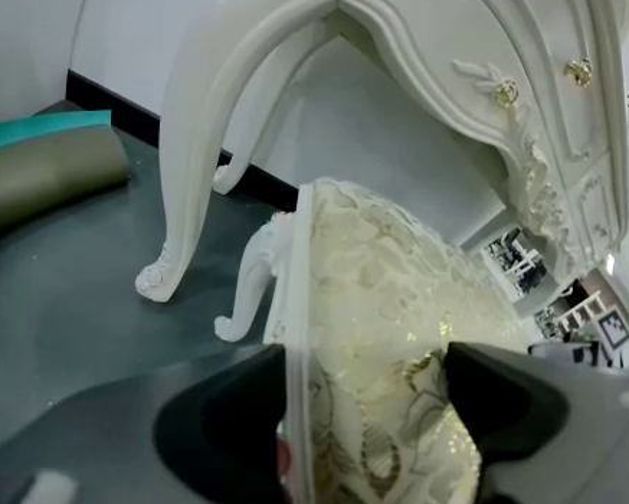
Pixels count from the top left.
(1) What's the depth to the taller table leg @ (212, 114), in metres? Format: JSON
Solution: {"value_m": 0.167}
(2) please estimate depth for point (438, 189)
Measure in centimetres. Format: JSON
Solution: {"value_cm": 63.5}
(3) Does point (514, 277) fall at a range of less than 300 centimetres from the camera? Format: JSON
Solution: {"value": false}
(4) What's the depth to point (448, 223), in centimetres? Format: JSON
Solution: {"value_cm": 74.3}
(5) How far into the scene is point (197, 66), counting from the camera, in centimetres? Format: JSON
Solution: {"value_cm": 13.3}
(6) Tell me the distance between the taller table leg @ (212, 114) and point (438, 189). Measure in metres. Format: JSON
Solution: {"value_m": 0.695}
